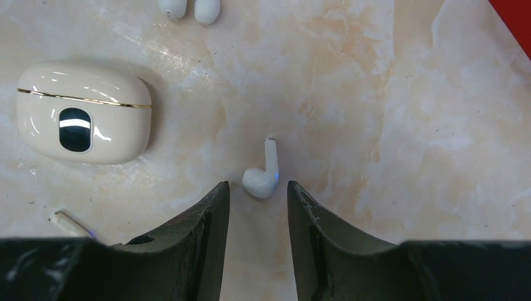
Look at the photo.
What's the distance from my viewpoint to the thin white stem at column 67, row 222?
Approx. 13.9 cm
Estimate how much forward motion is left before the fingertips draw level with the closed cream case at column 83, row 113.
Approx. 0.5 cm
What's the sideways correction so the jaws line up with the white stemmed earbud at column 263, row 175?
Right: 0.3 cm
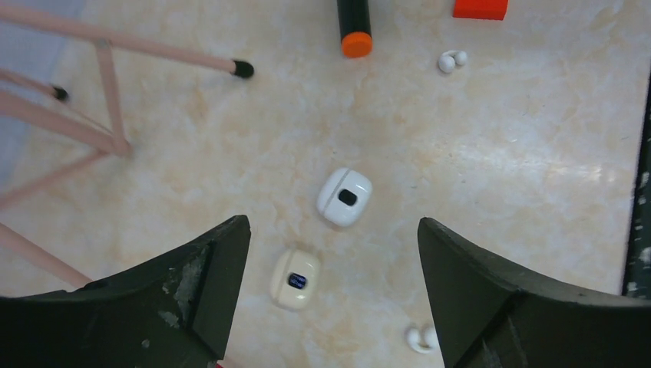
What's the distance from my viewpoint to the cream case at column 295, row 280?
Approx. 30.3 cm
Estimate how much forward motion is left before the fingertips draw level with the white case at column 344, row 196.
Approx. 11.0 cm
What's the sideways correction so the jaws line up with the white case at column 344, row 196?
Right: 1.2 cm
